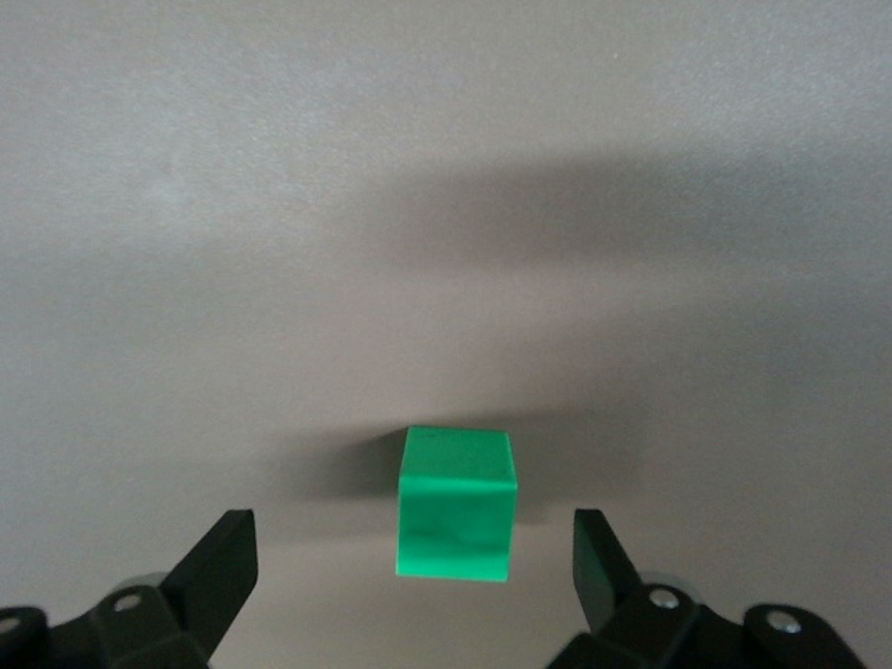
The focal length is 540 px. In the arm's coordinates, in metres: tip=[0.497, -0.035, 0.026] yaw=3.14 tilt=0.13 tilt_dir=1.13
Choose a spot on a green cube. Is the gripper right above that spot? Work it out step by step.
Green cube: at (456, 502)
Spot straight below the gripper: (416, 544)
Error right in the image ≈ 0.013 m
Error up in the image ≈ 0.015 m
Image right, in the arm's axes = (cos(yaw), sin(yaw)) = (cos(3.14), sin(3.14)) = (-1.000, 0.002)
Image up, in the arm's axes = (-sin(yaw), cos(yaw)) = (-0.002, -1.000)
Move = error right · image right + error up · image up = 0.013 · (-1.000, 0.002) + 0.015 · (-0.002, -1.000) = (-0.013, -0.015) m
New position = tip + move = (0.497, -0.035) + (-0.013, -0.015) = (0.484, -0.050) m
Length of the move = √((-0.013)² + (-0.015)²) = 0.01985 m
Lined up (within 0.02 m)? 0.01985 < 0.02, so yes
